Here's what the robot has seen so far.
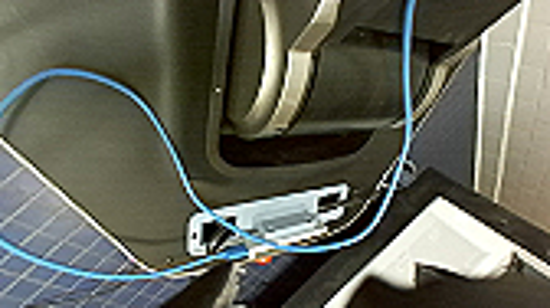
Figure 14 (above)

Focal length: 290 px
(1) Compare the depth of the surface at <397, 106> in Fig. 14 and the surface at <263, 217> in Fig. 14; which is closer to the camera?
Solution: The surface at <397, 106> in Fig. 14 is in front.
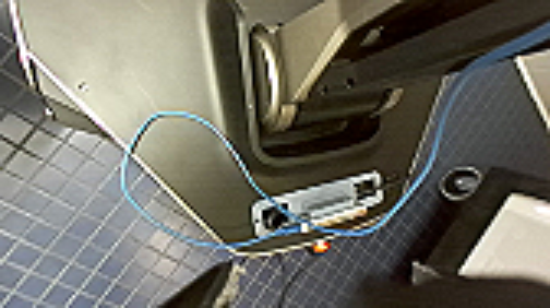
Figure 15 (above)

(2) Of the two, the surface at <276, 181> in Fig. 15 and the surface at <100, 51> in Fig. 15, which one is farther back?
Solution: I'd go with the surface at <276, 181> in Fig. 15.
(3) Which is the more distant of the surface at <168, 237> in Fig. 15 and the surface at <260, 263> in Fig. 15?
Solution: The surface at <260, 263> in Fig. 15 is farther.
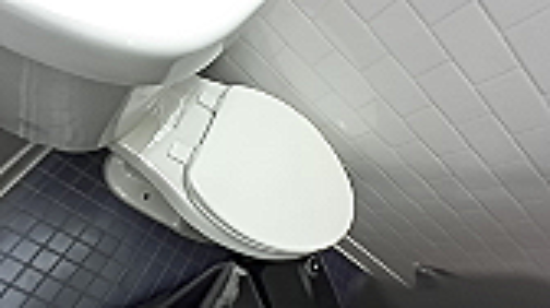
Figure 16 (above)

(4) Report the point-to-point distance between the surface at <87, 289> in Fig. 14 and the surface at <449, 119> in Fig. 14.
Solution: About 1355 mm.
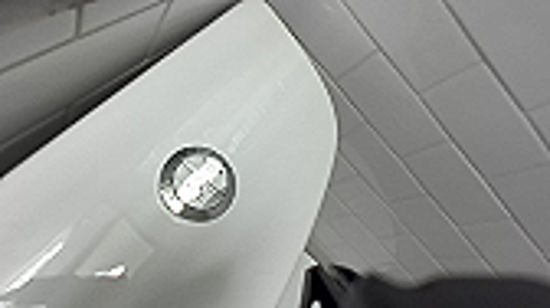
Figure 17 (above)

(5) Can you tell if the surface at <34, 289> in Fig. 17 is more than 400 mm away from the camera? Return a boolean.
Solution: false
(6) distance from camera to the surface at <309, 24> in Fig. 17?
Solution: Depth: 383 mm.
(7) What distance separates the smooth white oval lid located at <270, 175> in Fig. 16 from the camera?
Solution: Close to 664 mm.
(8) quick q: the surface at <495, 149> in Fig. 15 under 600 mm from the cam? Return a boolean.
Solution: false
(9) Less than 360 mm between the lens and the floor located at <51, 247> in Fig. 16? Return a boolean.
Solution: false
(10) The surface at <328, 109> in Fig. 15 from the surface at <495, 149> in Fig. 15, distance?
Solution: About 1170 mm apart.
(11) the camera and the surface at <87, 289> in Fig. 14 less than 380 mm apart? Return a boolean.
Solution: false
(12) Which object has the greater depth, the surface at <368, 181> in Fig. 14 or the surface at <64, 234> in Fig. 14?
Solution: The surface at <64, 234> in Fig. 14, I'd say.
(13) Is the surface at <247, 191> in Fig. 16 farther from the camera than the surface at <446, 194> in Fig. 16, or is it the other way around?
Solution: The surface at <446, 194> in Fig. 16 sits farther back.
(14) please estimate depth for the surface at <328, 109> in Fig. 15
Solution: It's about 349 mm away.
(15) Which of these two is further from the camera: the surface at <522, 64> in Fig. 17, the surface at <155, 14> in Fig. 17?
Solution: The farther one is the surface at <522, 64> in Fig. 17.
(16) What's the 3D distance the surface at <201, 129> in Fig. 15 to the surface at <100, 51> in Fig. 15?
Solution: Best guess: 136 mm.
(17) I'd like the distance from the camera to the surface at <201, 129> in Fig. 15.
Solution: That's 364 mm.
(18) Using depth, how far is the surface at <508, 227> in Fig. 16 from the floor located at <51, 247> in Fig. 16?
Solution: About 1272 mm apart.
